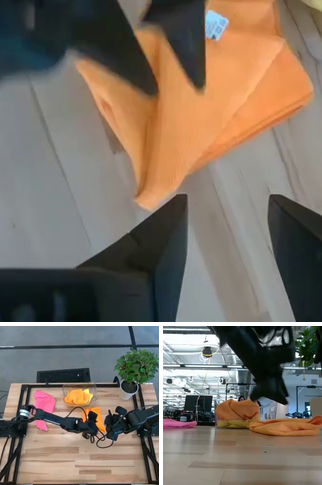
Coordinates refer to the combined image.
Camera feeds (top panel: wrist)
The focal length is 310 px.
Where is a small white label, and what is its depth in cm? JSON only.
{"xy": [215, 24], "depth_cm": 27.4}
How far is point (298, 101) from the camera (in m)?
0.311
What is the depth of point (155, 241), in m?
0.070
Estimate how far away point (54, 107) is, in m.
0.267
